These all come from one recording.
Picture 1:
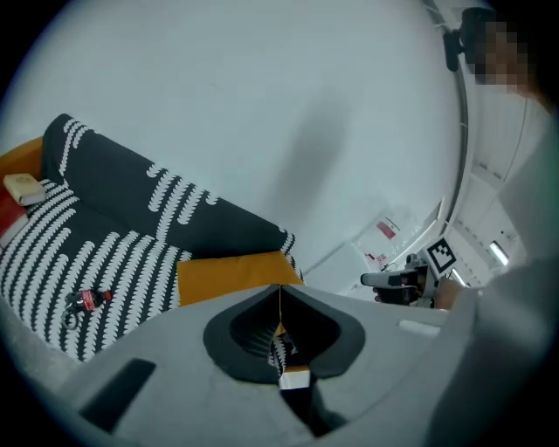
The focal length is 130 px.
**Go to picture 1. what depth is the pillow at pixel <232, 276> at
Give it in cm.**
I'd say 46.6 centimeters.

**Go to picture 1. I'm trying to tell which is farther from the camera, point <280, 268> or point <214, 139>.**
Farther: point <280, 268>

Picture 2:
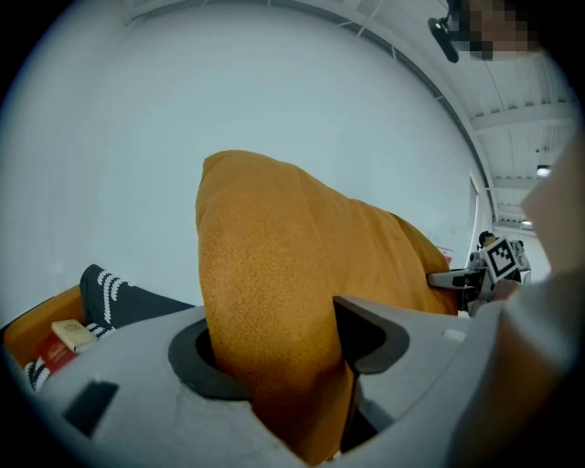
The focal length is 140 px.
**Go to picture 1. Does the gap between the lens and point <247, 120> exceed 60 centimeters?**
No.

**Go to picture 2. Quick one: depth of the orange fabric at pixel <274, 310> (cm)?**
Maybe 6.5 centimeters.

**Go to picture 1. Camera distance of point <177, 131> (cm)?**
Point <177, 131> sits about 35.1 centimeters away.

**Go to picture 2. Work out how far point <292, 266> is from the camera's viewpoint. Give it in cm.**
The depth is 8.1 centimeters.

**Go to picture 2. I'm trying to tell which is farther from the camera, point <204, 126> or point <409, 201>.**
Point <409, 201>.

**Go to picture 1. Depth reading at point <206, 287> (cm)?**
Point <206, 287> sits about 39.4 centimeters away.

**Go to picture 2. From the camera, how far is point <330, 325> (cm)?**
7.9 centimeters, roughly.

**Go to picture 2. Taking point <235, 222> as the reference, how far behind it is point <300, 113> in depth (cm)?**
Something like 38.8 centimeters.

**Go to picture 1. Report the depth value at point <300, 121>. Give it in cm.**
44.3 centimeters from the camera.

